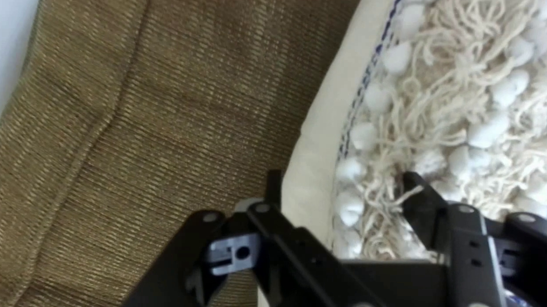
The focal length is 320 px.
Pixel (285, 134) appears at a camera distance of twenty-six centimetres.
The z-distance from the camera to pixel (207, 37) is twenty-four centimetres.
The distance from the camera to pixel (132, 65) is twenty-four centimetres.
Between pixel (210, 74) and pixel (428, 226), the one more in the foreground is pixel (428, 226).
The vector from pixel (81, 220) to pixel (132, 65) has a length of twelve centimetres.
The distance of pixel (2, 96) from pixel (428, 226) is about thirty-six centimetres.
